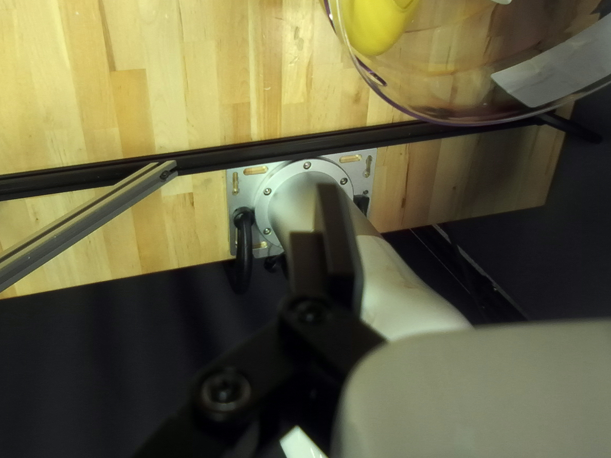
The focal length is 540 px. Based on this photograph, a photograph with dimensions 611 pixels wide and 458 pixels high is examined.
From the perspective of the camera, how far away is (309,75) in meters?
0.596

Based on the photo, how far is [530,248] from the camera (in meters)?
0.845

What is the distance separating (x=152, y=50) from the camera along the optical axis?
0.524 meters

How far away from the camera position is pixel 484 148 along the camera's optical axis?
2.376 feet

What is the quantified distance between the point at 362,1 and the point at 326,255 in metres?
0.352

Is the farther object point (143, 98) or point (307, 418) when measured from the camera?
point (143, 98)

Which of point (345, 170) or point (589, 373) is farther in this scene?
point (345, 170)

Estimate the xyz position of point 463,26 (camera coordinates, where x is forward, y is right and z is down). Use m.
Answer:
(0.617, 0.174, -0.225)

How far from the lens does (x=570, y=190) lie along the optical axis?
77.5 cm

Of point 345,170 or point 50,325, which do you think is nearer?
point 345,170

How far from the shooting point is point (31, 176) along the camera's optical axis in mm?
544

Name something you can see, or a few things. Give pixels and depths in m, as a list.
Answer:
- black rail (86, 177): 0.556 m

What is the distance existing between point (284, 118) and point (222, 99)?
0.249 feet

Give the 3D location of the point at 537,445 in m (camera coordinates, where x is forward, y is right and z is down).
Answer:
(0.065, 0.026, 0.025)

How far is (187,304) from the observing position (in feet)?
3.061

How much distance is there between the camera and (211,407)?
0.294 feet

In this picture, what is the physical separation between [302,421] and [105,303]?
898 millimetres
